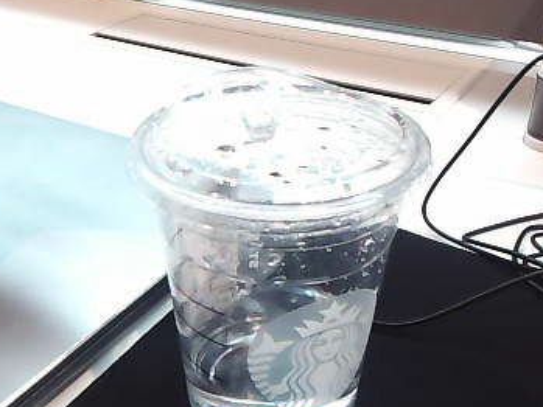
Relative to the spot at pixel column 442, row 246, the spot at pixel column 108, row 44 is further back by 32 centimetres.
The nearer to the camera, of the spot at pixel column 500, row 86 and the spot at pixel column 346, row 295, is the spot at pixel column 346, row 295.
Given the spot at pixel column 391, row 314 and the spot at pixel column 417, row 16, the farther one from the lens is the spot at pixel column 417, row 16.
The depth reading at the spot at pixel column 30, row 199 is 40 centimetres.
